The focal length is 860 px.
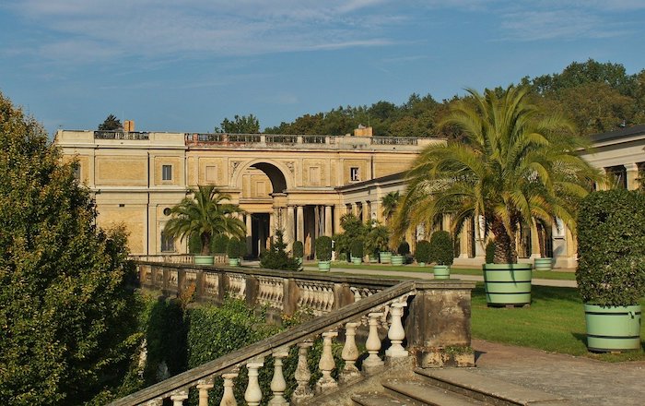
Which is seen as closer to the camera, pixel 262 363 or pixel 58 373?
pixel 262 363

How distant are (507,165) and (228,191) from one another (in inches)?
2318

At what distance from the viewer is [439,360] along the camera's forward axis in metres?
8.93

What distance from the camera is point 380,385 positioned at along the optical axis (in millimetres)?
8719

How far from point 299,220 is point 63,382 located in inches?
2710

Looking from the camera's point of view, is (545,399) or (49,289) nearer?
(545,399)

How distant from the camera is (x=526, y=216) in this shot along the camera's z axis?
18.7 meters

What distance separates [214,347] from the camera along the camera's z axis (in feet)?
55.0

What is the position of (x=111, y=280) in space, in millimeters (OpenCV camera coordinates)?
(-2929, 1083, 11938)

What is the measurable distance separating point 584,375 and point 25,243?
685cm

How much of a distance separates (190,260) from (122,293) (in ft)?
116

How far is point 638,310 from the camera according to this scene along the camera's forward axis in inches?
435

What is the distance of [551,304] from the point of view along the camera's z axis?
19.1 meters

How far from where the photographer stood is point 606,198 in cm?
1167

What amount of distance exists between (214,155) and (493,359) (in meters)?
69.1

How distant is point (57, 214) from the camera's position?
11.6 meters

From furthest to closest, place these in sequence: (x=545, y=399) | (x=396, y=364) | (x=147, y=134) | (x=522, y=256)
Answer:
(x=147, y=134)
(x=522, y=256)
(x=396, y=364)
(x=545, y=399)

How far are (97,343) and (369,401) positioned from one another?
4735 millimetres

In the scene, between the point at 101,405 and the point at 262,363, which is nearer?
the point at 262,363

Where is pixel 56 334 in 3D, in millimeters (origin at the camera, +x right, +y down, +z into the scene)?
(-3381, 1670, 10914)

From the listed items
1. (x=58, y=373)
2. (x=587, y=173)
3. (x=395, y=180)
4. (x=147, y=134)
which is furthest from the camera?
(x=147, y=134)

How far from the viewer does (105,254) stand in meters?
12.4

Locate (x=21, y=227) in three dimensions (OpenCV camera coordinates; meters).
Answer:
(-3.82, 0.31, 10.90)
